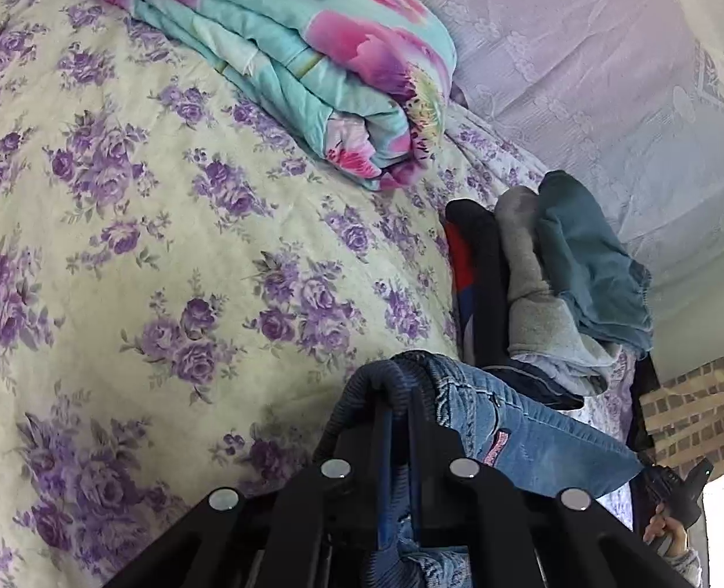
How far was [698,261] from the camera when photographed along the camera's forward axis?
2.330ft

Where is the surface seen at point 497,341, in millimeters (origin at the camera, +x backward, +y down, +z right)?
(-307, 43, 123)

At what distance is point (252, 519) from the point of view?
63mm

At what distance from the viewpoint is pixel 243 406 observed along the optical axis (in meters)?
0.16

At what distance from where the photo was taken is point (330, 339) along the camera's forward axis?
211 millimetres

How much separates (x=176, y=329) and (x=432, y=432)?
0.422 ft

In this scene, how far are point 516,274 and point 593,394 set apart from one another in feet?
0.75

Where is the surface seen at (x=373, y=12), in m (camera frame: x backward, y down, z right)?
(-0.286, -0.293, 0.003)

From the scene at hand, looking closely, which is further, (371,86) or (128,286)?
(371,86)

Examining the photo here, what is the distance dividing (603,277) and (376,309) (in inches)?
11.50

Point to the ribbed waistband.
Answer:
(368, 388)

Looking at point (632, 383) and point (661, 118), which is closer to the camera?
point (661, 118)

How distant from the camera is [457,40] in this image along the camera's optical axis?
511 millimetres

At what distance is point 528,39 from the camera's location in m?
0.48

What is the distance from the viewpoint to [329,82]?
0.26 m

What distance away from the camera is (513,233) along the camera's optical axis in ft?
1.16

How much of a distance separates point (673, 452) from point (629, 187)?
802mm
